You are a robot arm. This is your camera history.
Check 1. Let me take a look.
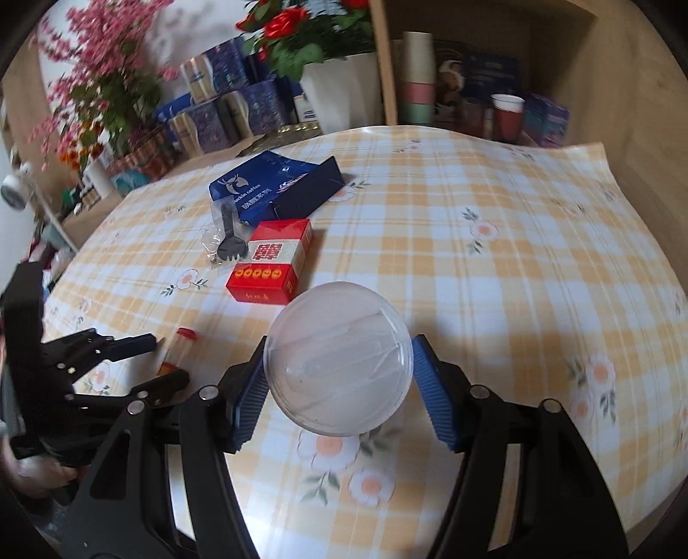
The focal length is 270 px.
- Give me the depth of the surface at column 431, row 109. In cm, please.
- approximately 41.9 cm
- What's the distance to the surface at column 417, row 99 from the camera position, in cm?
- approximately 39.9 cm
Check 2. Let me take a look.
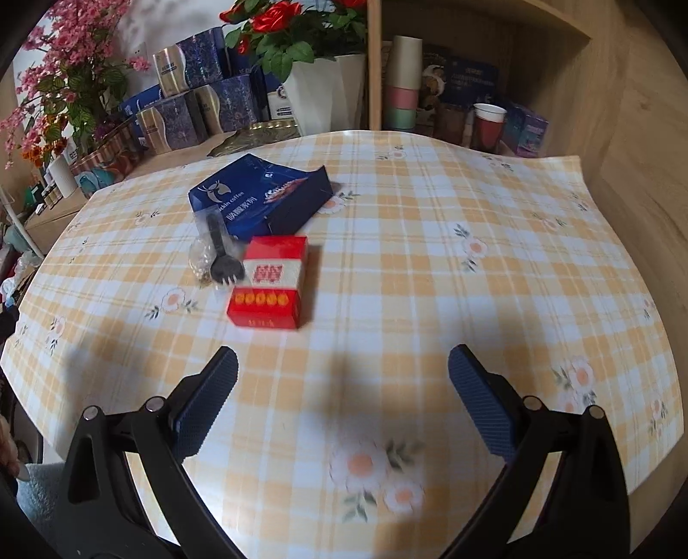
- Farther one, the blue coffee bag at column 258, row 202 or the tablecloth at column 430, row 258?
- the blue coffee bag
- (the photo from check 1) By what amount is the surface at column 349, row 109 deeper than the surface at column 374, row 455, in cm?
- approximately 29.9 cm
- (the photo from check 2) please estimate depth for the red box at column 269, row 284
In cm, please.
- approximately 20.9 cm
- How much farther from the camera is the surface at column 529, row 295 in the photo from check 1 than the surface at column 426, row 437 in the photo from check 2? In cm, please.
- 3.3 cm
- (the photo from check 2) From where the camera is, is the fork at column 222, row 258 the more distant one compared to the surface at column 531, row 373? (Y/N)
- Y
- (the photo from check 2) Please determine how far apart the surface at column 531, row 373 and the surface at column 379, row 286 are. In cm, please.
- approximately 15.7 cm
